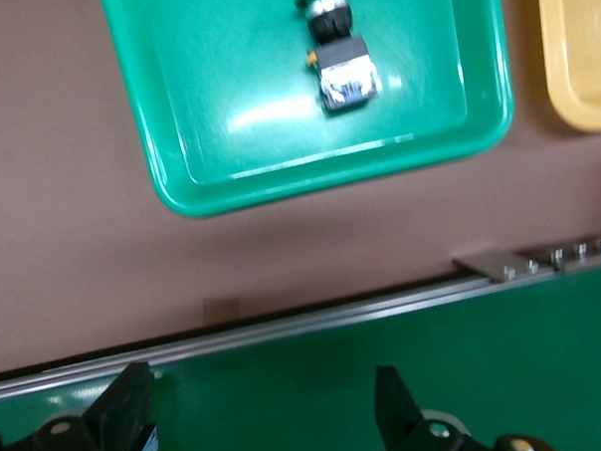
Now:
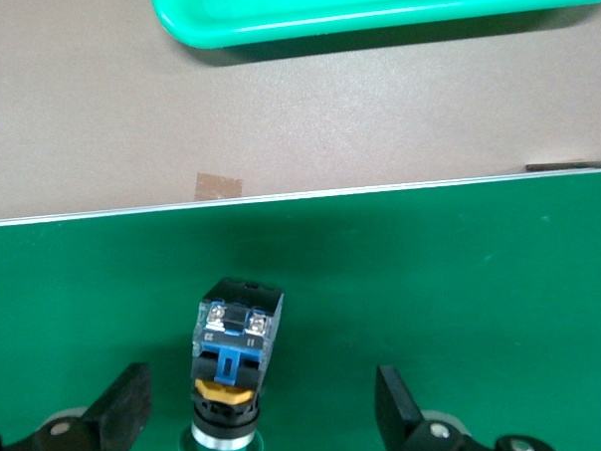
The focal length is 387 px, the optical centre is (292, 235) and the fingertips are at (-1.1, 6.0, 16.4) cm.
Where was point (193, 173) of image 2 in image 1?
[199, 298]
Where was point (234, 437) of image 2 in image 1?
out of view
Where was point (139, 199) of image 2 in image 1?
[158, 324]
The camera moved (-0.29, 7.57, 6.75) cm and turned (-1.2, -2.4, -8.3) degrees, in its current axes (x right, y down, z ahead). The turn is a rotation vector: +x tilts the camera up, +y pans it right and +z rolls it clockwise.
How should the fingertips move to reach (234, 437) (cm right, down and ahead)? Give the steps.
Match in image 1: out of view, so can't triangulate
Depth by eye ≈ 14.6 cm
Right of the camera = (x − centre x) × depth ÷ focal length = (234 − 292) × 14.6 ÷ 387 = -2.2 cm
Down from the camera = (y − centre y) × depth ÷ focal length = (437 − 235) × 14.6 ÷ 387 = 7.6 cm
Offset = (right, down, depth) − fingertips = (-2.2, 7.6, 14.6) − (-1.1, 6.0, 16.4) = (-1.1, 1.6, -1.8) cm
Would the fingertips close on that exact spot? maybe
